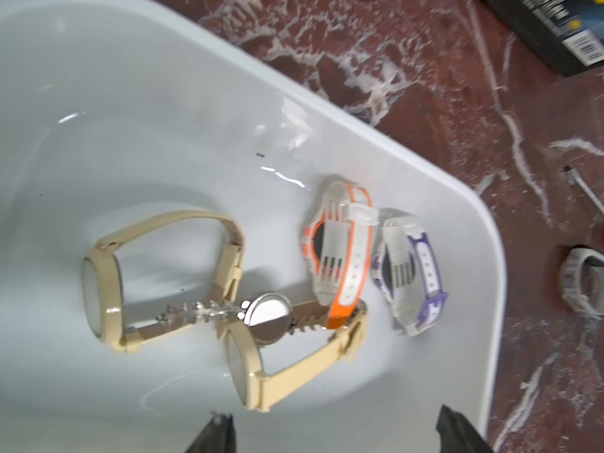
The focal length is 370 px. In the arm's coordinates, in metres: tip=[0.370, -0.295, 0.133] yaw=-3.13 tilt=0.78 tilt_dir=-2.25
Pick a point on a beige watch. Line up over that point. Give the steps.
Beige watch: pixel (250, 373)
Going straight down, the gripper lands at: (249, 365)
Offset right in the picture ≈ 0.000 m
Offset up in the picture ≈ -0.003 m
Picture right, in the arm's axes = (cos(yaw), sin(yaw)) = (cos(-3.13), sin(-3.13)) = (-1.000, -0.012)
Picture up, in the arm's axes = (-sin(yaw), cos(yaw)) = (0.012, -1.000)
Move = offset right · picture right + offset up · picture up = 0.000 · (-1.000, -0.012) + (-0.003) · (0.012, -1.000) = (0.000, 0.003) m
New position = tip + move = (0.370, -0.295) + (0.000, 0.003) = (0.370, -0.292) m
Length of the move = √(0.000² + 0.003²) = 0.003 m
Lined up already (within 0.02 m)? 0.003 < 0.02, so yes
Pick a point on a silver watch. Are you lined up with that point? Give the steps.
Silver watch: pixel (265, 319)
Going straight down, the gripper lands at: (249, 365)
Offset right in the picture ≈ 0.016 m
Offset up in the picture ≈ 0.014 m
Picture right, in the arm's axes = (cos(yaw), sin(yaw)) = (cos(-3.13), sin(-3.13)) = (-1.000, -0.012)
Picture up, in the arm's axes = (-sin(yaw), cos(yaw)) = (0.012, -1.000)
Move = offset right · picture right + offset up · picture up = 0.016 · (-1.000, -0.012) + 0.014 · (0.012, -1.000) = (-0.016, -0.014) m
New position = tip + move = (0.370, -0.295) + (-0.016, -0.014) = (0.354, -0.309) m
Length of the move = √((-0.016)² + (-0.014)²) = 0.021 m
Lined up (within 0.02 m)? 0.021 ≥ 0.02, so no
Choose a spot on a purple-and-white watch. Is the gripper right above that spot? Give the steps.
Purple-and-white watch: pixel (410, 275)
Going straight down, the gripper lands at: (249, 365)
Offset right in the picture ≈ 0.099 m
Offset up in the picture ≈ 0.033 m
Picture right, in the arm's axes = (cos(yaw), sin(yaw)) = (cos(-3.13), sin(-3.13)) = (-1.000, -0.012)
Picture up, in the arm's axes = (-sin(yaw), cos(yaw)) = (0.012, -1.000)
Move = offset right · picture right + offset up · picture up = 0.099 · (-1.000, -0.012) + 0.033 · (0.012, -1.000) = (-0.099, -0.034) m
New position = tip + move = (0.370, -0.295) + (-0.099, -0.034) = (0.271, -0.329) m
Length of the move = √((-0.099)² + (-0.034)²) = 0.105 m
Lined up (within 0.02 m)? 0.105 ≥ 0.02, so no
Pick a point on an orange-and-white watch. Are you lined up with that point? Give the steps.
Orange-and-white watch: pixel (339, 243)
Going straight down, the gripper lands at: (249, 365)
Offset right in the picture ≈ 0.051 m
Offset up in the picture ≈ 0.049 m
Picture right, in the arm's axes = (cos(yaw), sin(yaw)) = (cos(-3.13), sin(-3.13)) = (-1.000, -0.012)
Picture up, in the arm's axes = (-sin(yaw), cos(yaw)) = (0.012, -1.000)
Move = offset right · picture right + offset up · picture up = 0.051 · (-1.000, -0.012) + 0.049 · (0.012, -1.000) = (-0.050, -0.050) m
New position = tip + move = (0.370, -0.295) + (-0.050, -0.050) = (0.320, -0.345) m
Length of the move = √((-0.050)² + (-0.050)²) = 0.071 m
Lined up (within 0.02 m)? 0.071 ≥ 0.02, so no
